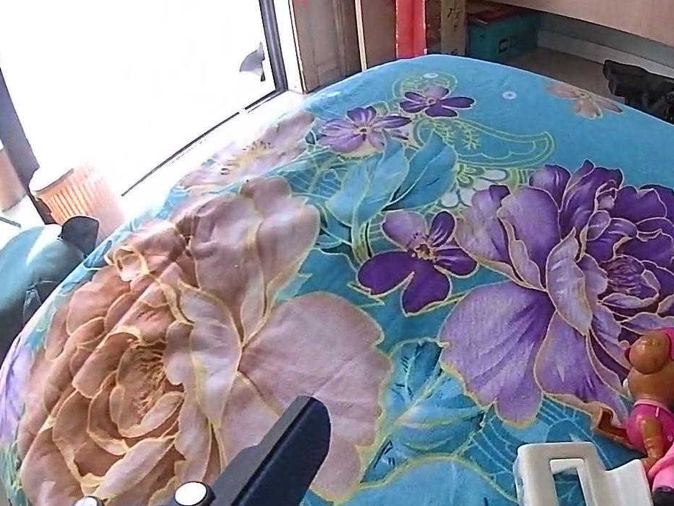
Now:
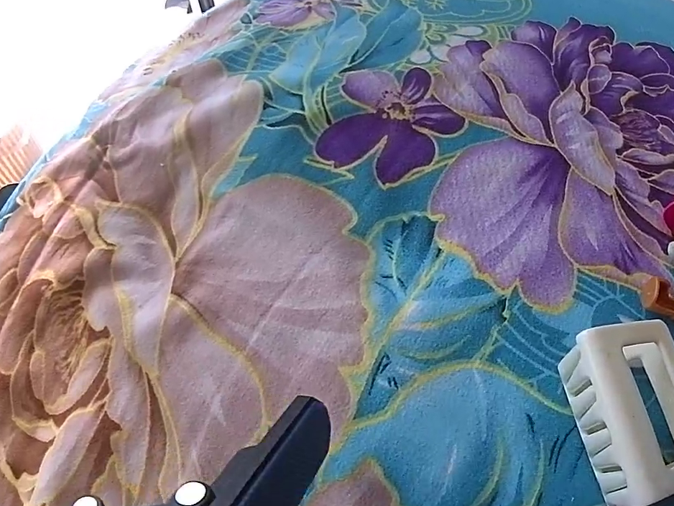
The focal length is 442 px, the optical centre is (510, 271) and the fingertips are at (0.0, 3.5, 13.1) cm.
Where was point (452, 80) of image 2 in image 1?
[471, 225]
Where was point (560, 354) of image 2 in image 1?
[517, 458]
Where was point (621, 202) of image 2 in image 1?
[592, 341]
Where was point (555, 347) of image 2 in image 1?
[514, 452]
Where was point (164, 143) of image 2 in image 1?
[238, 247]
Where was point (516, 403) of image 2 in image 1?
[478, 489]
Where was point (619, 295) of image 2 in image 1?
[573, 418]
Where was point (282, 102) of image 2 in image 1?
[334, 231]
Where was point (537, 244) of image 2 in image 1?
[516, 373]
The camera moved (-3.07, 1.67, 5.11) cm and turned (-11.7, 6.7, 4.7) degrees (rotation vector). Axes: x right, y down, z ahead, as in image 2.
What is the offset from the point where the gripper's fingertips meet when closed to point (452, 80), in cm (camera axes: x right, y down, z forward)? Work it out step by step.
In image 1: (471, 225)
Lens distortion: too large to triangulate
Estimated depth ≈ 20.9 cm
Right of the camera ≈ -3.0 cm
Down from the camera ≈ -9.8 cm
Offset = (right, down, depth) − fingertips = (-3.0, -9.8, 20.9) − (0.0, 3.5, 13.1) = (-3.0, -13.3, 7.8) cm
Between the fingers? no
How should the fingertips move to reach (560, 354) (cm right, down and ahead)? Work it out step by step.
In image 1: (517, 458)
Lens distortion: small
Corrected for the turn = (517, 458) rotated by (11.7, -6.7, -4.7) degrees = (477, 360)
Disparity in x = 477 − 560 = -83 px
Pixels from centre = 477 − 510 = -33 px
Depth = (focal length × move right − pixels from centre × move ahead) / disparity = (442 × (-3.07) − (-33) × 5.11) / (-83) = (-1356.94 − (-168.63)) / (-83) = -1188.31 / (-83) = 14.3 cm
Right of the camera = (x − centre x) × depth / focal length = (560 − 510) × 14.3 / 442 = 1.6 cm
Down from the camera = (y − centre y) × depth / focal length = (354 − 271) × 14.3 / 442 = 2.7 cm
Offset = (right, down, depth) − fingertips = (1.6, 2.7, 14.3) − (0.0, 3.5, 13.1) = (1.6, -0.8, 1.2) cm
Between the fingers? maybe
